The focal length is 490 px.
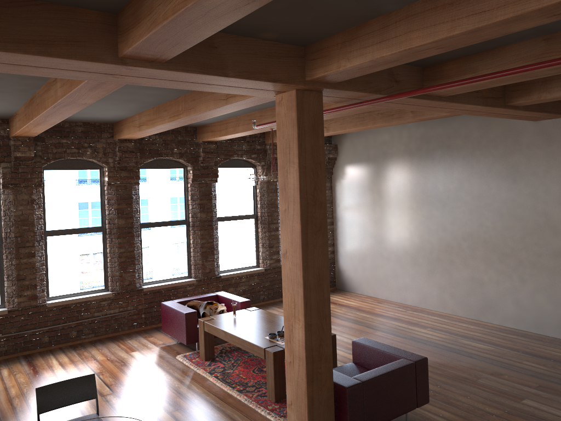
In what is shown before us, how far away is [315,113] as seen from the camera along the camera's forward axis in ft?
13.3

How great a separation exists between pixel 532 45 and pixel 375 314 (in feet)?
18.5

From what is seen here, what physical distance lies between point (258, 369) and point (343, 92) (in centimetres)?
371

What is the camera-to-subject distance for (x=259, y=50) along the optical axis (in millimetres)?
3574

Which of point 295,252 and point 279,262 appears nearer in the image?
point 295,252

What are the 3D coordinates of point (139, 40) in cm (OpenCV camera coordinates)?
(-77, -81, 266)

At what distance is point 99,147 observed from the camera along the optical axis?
763cm

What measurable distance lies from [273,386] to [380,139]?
5.60m

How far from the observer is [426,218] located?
8.59 m

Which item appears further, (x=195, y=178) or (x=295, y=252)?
(x=195, y=178)

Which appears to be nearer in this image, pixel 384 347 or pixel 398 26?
pixel 398 26

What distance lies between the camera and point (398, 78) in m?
4.48

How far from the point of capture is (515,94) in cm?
545

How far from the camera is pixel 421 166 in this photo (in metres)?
8.64

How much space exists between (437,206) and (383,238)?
1.42 m

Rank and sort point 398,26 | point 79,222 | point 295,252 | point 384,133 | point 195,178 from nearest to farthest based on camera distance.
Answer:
1. point 398,26
2. point 295,252
3. point 79,222
4. point 195,178
5. point 384,133

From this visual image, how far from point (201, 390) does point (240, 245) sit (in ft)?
13.2

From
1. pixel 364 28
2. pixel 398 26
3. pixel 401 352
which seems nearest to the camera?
pixel 398 26

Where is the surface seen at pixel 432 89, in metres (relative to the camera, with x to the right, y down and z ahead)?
(1.21, -0.79, 3.88)

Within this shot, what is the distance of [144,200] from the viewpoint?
27.2ft

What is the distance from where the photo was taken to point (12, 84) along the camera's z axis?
4752mm

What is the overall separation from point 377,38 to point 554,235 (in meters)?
5.13

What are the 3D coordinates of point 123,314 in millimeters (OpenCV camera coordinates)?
(-2539, 2042, 7851)
